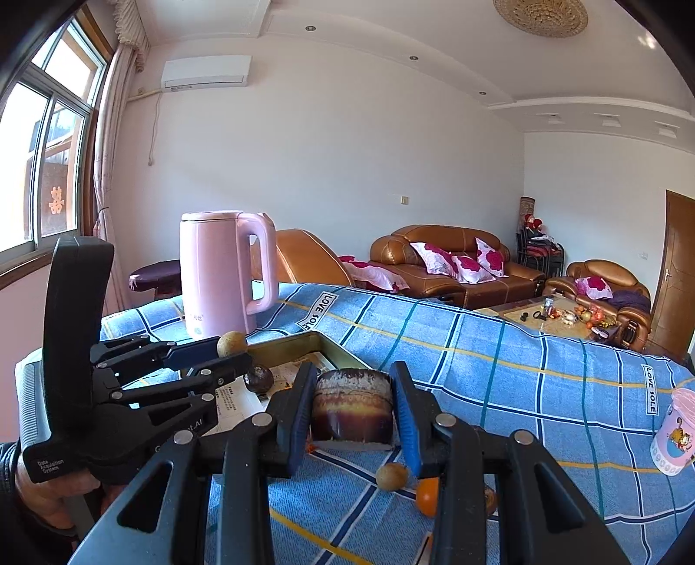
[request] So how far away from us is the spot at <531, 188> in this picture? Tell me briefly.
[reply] Around 336 centimetres.
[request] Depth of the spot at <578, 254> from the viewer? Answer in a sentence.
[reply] That's 278 centimetres.
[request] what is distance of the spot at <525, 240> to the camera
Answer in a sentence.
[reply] I'd estimate 319 centimetres.
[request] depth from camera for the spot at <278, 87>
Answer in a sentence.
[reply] The camera is 180 centimetres from the spot at <278, 87>.
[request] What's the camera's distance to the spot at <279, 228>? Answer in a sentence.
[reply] Its depth is about 224 centimetres.
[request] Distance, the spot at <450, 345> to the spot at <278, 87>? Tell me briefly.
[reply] Roughly 259 centimetres.
